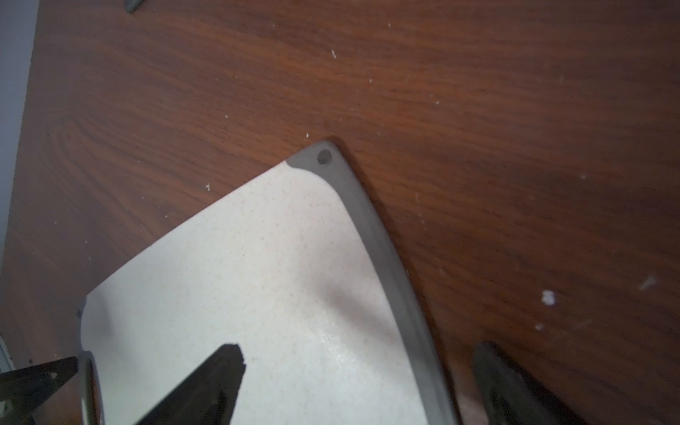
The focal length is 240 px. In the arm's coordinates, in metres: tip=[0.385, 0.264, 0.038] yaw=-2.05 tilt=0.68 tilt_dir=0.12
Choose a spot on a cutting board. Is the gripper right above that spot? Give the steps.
Cutting board: at (238, 275)
Where the gripper would land: (368, 328)
Error right in the picture ~ -0.088 m
Error up in the picture ~ 0.017 m
Picture right, in the arm's axes = (cos(yaw), sin(yaw)) = (cos(-2.05), sin(-2.05)) = (-0.461, -0.887)
Picture up, in the arm's axes = (-sin(yaw), cos(yaw)) = (0.887, -0.461)
Move = error right * picture right + error up * picture up = -0.088 * (-0.461, -0.887) + 0.017 * (0.887, -0.461) = (0.056, 0.070) m
Target = tip + move = (0.385, 0.264) + (0.056, 0.070) = (0.441, 0.334) m
Length of the move = sqrt(0.056**2 + 0.070**2) = 0.090 m
Lined up (within 0.02 m)? 0.090 >= 0.02, so no
